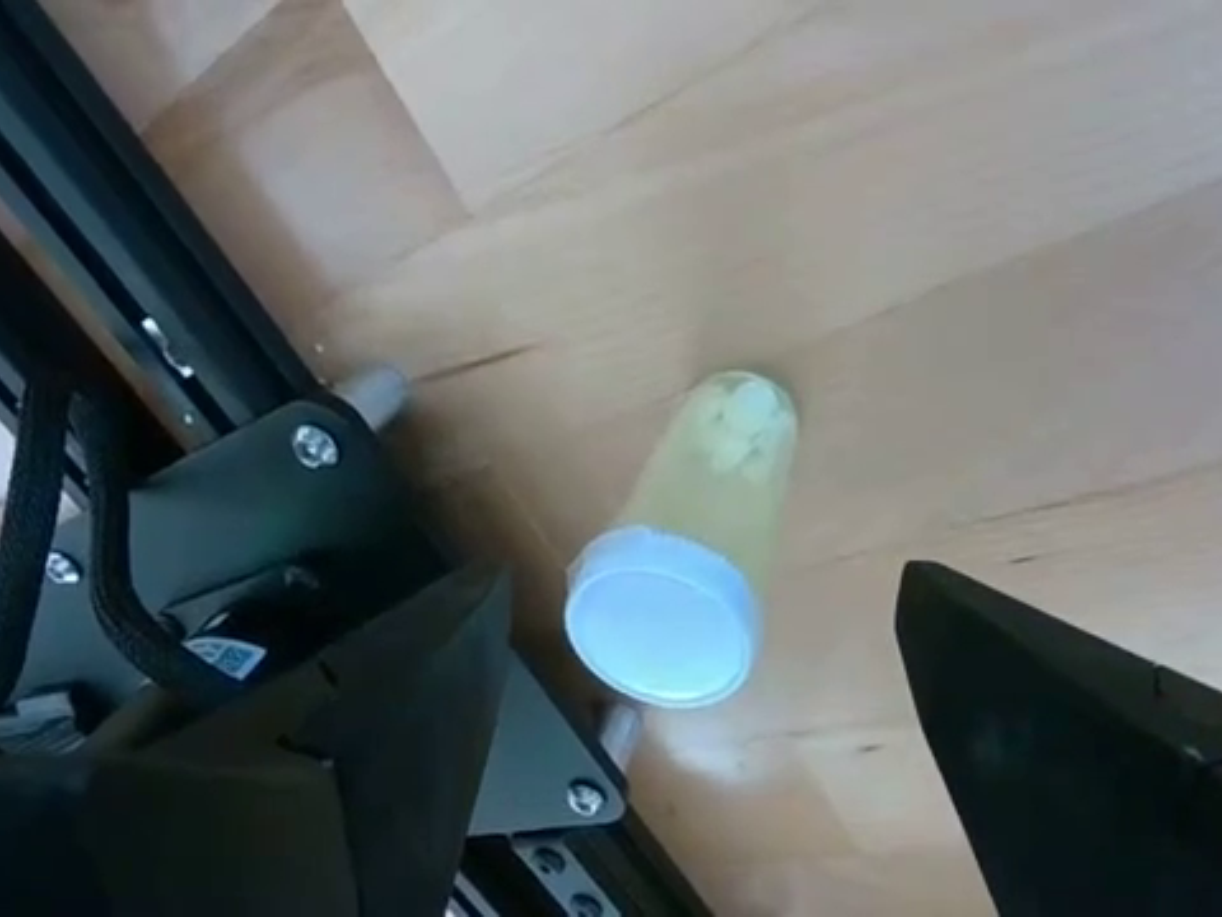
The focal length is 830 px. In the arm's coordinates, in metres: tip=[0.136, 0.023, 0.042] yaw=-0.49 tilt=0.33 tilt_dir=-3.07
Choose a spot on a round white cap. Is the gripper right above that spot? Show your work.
Round white cap: pixel (663, 622)
Going straight down, the gripper lands at: (707, 601)
Error right in the picture ≈ -0.006 m
Error up in the picture ≈ -0.004 m
Picture right, in the arm's axes = (cos(yaw), sin(yaw)) = (cos(-0.49), sin(-0.49)) = (0.882, -0.471)
Picture up, in the arm's axes = (-sin(yaw), cos(yaw)) = (0.471, 0.882)
Move = error right · picture right + error up · picture up = -0.006 · (0.882, -0.471) + (-0.004) · (0.471, 0.882) = (-0.007, -0.001) m
New position = tip + move = (0.136, 0.023) + (-0.007, -0.001) = (0.129, 0.022) m
Distance to move = √((-0.007)² + (-0.001)²) = 0.007 m
Lined up (within 0.02 m)? 0.007 < 0.02, so yes
